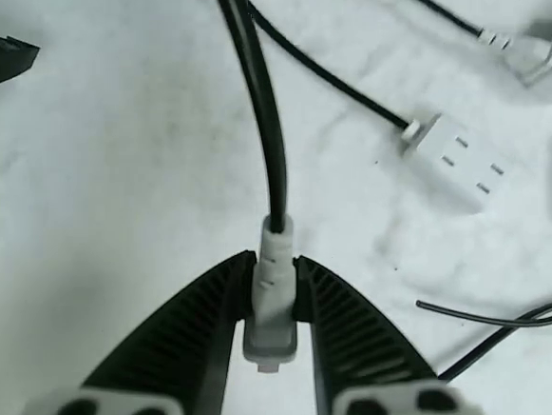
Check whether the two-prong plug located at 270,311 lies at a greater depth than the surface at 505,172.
nope
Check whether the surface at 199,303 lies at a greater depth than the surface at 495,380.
nope
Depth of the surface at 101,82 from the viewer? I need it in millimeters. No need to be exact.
232
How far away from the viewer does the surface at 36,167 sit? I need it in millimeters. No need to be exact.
225
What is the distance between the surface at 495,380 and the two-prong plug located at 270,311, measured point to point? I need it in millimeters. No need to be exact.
163
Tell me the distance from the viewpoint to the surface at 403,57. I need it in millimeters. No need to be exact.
238
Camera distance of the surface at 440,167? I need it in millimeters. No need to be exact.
212
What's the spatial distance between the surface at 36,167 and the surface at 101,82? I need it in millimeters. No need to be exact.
56
